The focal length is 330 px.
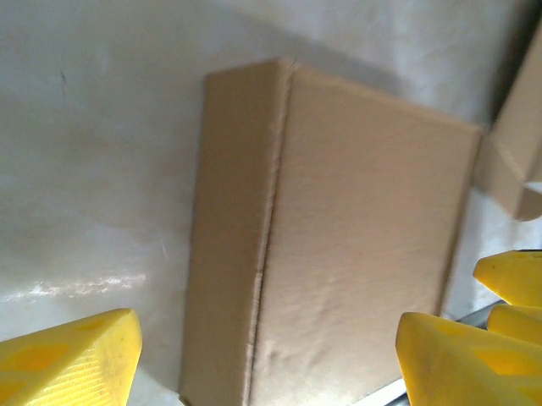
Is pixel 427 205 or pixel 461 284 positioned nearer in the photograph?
pixel 427 205

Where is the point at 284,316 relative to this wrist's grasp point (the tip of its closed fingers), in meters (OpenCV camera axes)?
(0.006, 0.007, 0.030)

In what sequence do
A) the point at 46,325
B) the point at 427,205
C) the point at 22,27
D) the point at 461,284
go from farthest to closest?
the point at 461,284
the point at 427,205
the point at 46,325
the point at 22,27

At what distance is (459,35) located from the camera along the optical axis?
0.814 ft

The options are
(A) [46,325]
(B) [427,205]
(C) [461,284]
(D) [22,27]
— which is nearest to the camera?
(D) [22,27]

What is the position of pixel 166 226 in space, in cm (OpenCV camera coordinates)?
(-4.2, 0.9, 14.2)

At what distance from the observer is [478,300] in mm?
401

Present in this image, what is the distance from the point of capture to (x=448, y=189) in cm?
18.0

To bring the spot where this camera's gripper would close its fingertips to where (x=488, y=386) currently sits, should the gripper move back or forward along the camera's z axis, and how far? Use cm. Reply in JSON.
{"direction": "back", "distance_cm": 3.6}

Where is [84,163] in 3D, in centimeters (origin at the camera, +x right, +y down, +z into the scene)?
(-6.5, -1.5, 11.8)

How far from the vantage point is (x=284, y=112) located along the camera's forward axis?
0.10 m

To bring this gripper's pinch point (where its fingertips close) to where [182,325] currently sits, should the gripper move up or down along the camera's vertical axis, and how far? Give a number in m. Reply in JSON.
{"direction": "down", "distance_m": 0.022}

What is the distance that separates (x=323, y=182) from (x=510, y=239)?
0.43 meters

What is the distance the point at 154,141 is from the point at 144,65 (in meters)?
0.03

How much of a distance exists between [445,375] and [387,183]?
89 mm

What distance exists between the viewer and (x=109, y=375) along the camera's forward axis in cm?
7.8

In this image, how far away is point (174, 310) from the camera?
153mm

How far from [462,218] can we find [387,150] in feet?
0.32

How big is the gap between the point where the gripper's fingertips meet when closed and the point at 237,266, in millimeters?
31

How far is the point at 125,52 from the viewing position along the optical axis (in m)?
0.12

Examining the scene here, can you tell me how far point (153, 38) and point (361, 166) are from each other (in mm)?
93

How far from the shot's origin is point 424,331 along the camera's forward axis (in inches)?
3.08

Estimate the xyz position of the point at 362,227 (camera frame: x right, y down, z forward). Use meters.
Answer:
(0.041, 0.009, 0.141)

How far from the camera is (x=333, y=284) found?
138 millimetres

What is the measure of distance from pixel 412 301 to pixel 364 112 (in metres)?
0.12

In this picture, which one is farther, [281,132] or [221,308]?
[221,308]
